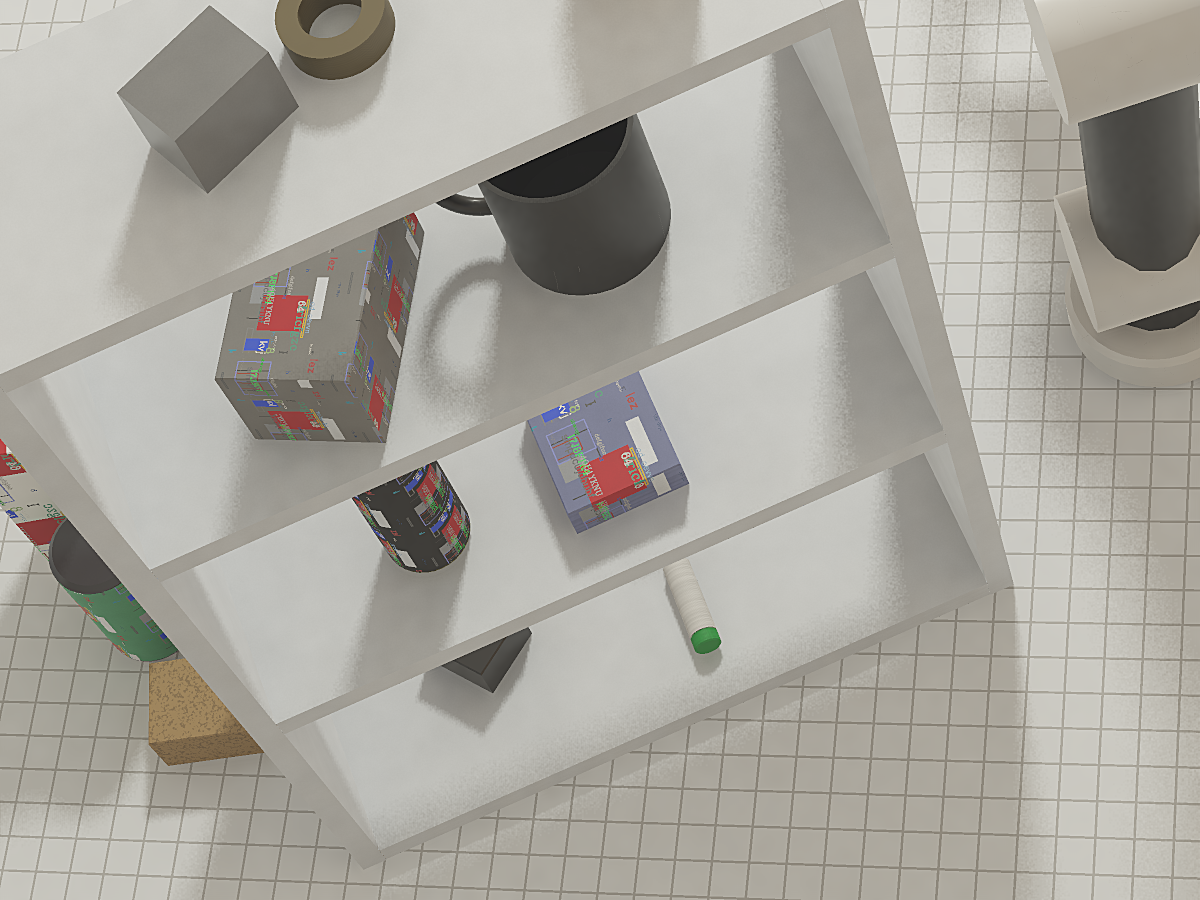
<question>What's the camera's distance to the box at [607, 452]?
1: 3.71 metres
2: 1.95 metres</question>
<answer>2</answer>
<question>What depth would a depth sensor at the camera report for the block at [208, 99]?
1: 1.54 metres
2: 2.29 metres</question>
<answer>1</answer>
<question>Find the distance between point [142, 530] and the camera.
1: 0.94 metres
2: 3.30 metres
3: 6.16 metres
4: 1.76 metres</question>
<answer>4</answer>
<question>What's the camera depth reading for point [1132, 275]?
1: 0.96 metres
2: 2.09 metres
3: 4.55 metres</question>
<answer>2</answer>
<question>Checking: how far is point [694, 94] from my camera right now?
1: 1.81 metres
2: 2.82 metres</question>
<answer>1</answer>
<question>Guess how far point [141, 631] is from the lens.
1: 2.21 metres
2: 0.34 metres
3: 1.18 metres
4: 0.63 metres</question>
<answer>1</answer>
<question>From where the camera stands, is point [648, 715] or point [163, 402] closer?
1: point [163, 402]
2: point [648, 715]</question>
<answer>1</answer>
